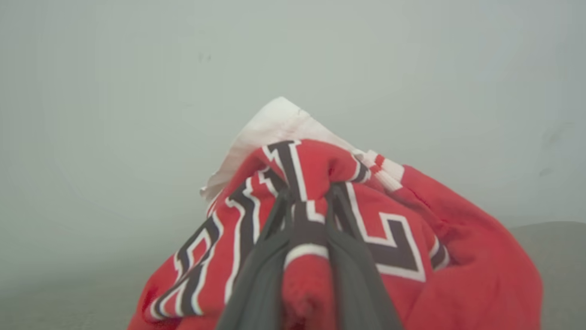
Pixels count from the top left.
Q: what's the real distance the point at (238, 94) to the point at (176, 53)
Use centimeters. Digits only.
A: 9.7
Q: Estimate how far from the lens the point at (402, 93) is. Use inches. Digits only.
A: 19.5
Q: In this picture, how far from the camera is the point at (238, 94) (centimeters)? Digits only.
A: 45.4
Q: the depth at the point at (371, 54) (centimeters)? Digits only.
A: 45.8
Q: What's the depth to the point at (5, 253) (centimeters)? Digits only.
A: 50.8
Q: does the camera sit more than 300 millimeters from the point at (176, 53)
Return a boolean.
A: true
